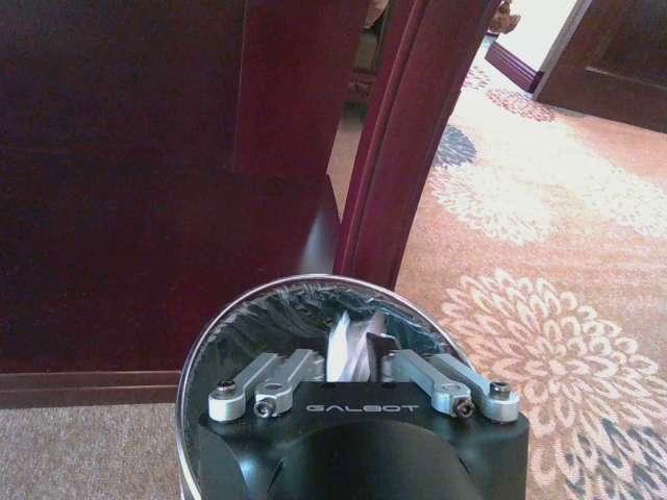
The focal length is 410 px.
the spot at column 591, row 45 distance from viewpoint: 1595 mm.
the spot at column 149, row 97 distance from viewpoint: 663 mm.
the spot at column 322, row 188 camera depth: 813 mm.
viewer distance to the spot at column 252, row 169: 782 mm.
further back: the spot at column 210, row 176 or the spot at column 440, row 85: The spot at column 210, row 176.
